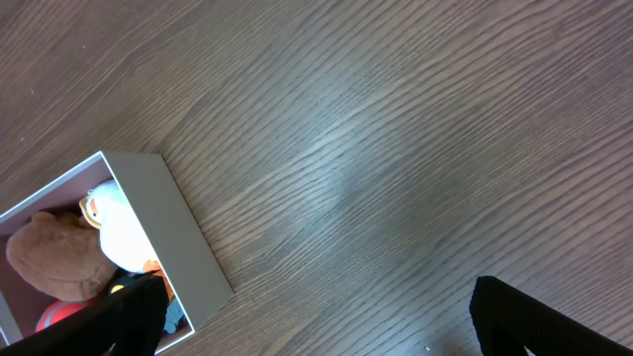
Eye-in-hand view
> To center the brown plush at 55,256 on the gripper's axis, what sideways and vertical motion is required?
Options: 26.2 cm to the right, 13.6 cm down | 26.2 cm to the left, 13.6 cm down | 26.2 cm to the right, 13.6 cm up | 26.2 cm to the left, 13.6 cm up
26.2 cm to the left, 13.6 cm down
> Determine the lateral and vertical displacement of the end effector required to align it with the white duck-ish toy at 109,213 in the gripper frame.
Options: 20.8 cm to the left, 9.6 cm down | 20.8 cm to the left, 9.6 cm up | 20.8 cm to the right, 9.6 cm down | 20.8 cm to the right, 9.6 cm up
20.8 cm to the left, 9.6 cm down
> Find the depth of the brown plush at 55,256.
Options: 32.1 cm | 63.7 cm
32.1 cm
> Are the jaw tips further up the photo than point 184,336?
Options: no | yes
yes
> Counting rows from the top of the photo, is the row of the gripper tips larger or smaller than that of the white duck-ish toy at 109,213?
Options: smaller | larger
larger
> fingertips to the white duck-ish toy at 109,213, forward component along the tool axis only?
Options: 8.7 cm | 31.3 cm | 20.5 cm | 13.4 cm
20.5 cm
